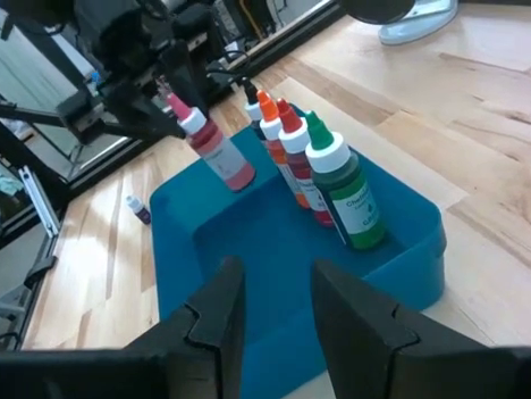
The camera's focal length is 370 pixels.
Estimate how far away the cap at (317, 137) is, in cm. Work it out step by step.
True size ~ 3.7 cm
Edge pixels: (307, 121), (337, 168)
Size in the image = sqrt((337 - 307)**2 + (168 - 121)**2) = 56 px
Distance from the camera = focal length * true size / size in the image = 370 * 3.7 / 56 = 24.4 cm
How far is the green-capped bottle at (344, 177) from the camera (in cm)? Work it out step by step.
True size ~ 3.1 cm
Edge pixels: (318, 189), (361, 171)
Size in the image = sqrt((361 - 318)**2 + (189 - 171)**2) = 47 px
Distance from the camera = focal length * true size / size in the image = 370 * 3.1 / 47 = 24.4 cm
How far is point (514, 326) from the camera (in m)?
0.21
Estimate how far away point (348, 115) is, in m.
0.45
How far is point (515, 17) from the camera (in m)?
0.41
